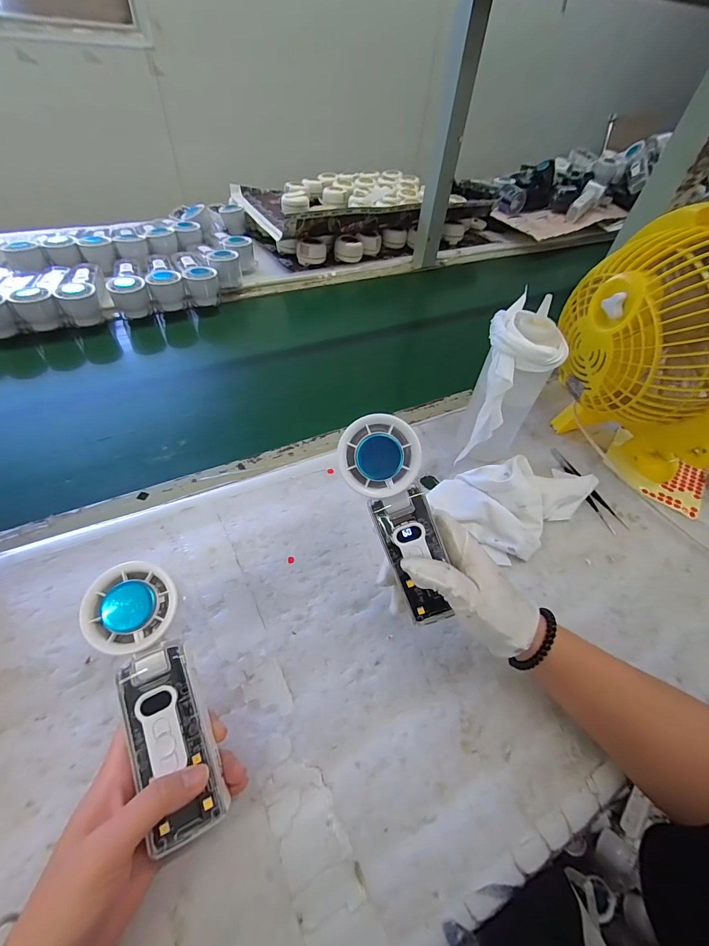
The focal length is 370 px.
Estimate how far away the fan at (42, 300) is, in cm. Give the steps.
Edges: (50, 269), (50, 331)
Real span across the view: about 10.3 cm
Span in pixels = 331 - 269 = 62 px
Depth = focal length * real span / span in pixels = 370 * 10.3 / 62 = 61.5 cm
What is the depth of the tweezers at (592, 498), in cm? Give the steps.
Edges: (552, 456), (613, 528)
Real span across the view: about 11.5 cm
Span in pixels = sqrt((613 - 552)^2 + (528 - 456)^2) = 94 px
Depth = focal length * real span / span in pixels = 370 * 11.5 / 94 = 45.3 cm
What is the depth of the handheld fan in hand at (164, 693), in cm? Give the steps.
Edges: (115, 567), (196, 838)
Real span across the view: about 18.6 cm
Span in pixels = sqrt((196 - 115)^2 + (838 - 567)^2) = 283 px
Depth = focal length * real span / span in pixels = 370 * 18.6 / 283 = 24.3 cm
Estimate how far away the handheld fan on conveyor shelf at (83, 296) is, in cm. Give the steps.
Edges: (75, 267), (87, 327)
Real span across the view: about 10.5 cm
Span in pixels = sqrt((87 - 75)^2 + (327 - 267)^2) = 61 px
Depth = focal length * real span / span in pixels = 370 * 10.5 / 61 = 63.7 cm
